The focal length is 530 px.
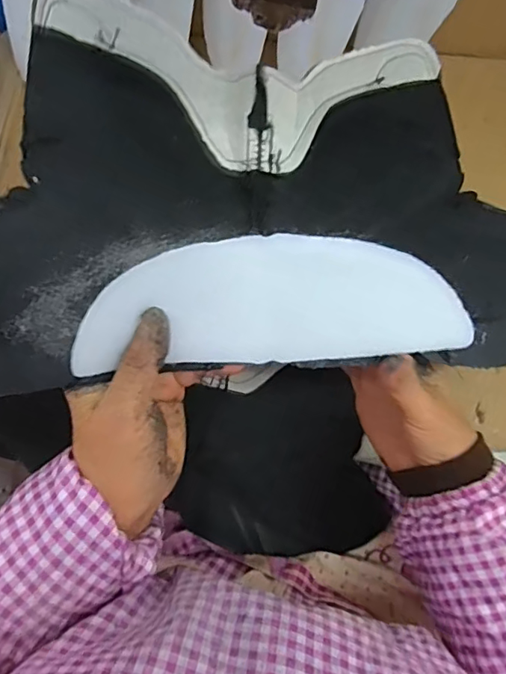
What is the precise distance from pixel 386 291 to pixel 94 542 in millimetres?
209

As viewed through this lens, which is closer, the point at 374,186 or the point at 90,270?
the point at 90,270

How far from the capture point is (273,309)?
31.1cm

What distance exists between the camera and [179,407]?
1.083 ft

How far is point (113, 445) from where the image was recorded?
0.898ft

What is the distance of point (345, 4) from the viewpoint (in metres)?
0.447

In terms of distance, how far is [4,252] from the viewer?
0.830 ft

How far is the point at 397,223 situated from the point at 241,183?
95 mm

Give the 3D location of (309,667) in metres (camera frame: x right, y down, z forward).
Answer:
(0.026, 0.154, 0.259)

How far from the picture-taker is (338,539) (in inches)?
17.65

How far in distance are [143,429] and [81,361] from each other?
48 millimetres

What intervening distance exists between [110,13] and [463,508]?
0.339 metres

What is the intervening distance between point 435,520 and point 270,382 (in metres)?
0.167

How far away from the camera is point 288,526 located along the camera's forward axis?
437 mm

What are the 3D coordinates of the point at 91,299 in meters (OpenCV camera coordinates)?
(-0.085, -0.021, 0.274)

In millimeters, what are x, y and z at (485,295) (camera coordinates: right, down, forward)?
(132, -25, 303)

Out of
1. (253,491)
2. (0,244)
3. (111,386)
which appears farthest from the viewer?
(253,491)

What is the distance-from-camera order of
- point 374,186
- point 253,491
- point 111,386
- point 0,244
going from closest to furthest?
point 0,244
point 111,386
point 374,186
point 253,491

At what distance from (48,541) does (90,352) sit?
0.100 m

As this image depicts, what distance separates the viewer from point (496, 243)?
11.93 inches

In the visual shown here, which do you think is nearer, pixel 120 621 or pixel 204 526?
pixel 120 621

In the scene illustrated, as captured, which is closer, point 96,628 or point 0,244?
point 0,244

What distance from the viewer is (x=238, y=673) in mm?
251
